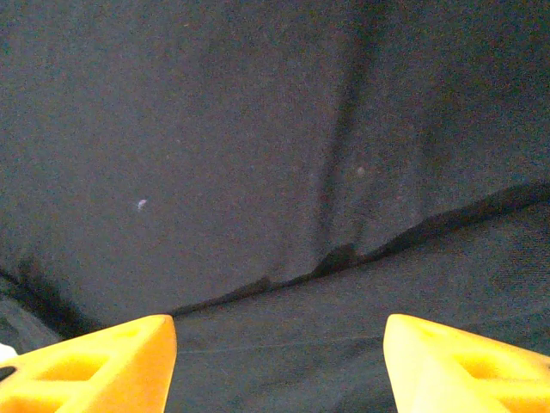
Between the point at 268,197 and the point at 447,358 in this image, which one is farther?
the point at 268,197

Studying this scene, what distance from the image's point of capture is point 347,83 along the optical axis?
0.143 metres

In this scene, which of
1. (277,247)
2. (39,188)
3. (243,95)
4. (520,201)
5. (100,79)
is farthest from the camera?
(39,188)

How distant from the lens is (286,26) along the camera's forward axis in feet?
0.484

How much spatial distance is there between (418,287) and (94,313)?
12.62 inches

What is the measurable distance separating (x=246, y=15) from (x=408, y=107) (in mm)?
85

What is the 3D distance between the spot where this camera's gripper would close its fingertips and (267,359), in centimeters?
15.6

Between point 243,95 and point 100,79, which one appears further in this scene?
point 100,79

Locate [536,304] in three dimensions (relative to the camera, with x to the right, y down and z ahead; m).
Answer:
(0.106, 0.041, 0.137)

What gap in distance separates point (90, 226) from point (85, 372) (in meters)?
0.244

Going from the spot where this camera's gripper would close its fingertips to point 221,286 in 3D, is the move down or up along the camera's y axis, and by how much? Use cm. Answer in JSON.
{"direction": "down", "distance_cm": 2.1}

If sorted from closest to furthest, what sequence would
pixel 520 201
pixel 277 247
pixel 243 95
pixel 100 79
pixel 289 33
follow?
pixel 520 201
pixel 289 33
pixel 243 95
pixel 277 247
pixel 100 79

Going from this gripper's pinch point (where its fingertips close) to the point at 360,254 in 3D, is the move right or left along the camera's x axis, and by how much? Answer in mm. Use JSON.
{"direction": "right", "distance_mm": 41}

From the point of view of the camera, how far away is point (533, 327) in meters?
0.140

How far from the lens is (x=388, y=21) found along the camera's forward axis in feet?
0.420

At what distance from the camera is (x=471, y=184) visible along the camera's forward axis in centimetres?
13.4

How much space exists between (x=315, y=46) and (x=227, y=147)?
0.234 feet

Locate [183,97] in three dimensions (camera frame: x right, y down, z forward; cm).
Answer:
(-5.4, -6.0, 18.9)

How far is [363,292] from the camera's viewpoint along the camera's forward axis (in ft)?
0.575

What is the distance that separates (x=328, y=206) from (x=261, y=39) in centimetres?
8.6

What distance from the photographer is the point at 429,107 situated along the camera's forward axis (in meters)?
0.131

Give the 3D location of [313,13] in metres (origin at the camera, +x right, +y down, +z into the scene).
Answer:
(0.015, -0.080, 0.140)

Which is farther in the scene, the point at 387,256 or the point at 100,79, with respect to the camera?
the point at 100,79

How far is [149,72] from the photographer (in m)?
0.195

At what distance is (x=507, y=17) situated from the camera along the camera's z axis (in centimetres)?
11.1

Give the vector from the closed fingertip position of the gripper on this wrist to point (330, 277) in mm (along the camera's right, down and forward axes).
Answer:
(28, 5, 89)

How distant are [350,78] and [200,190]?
11.1 cm
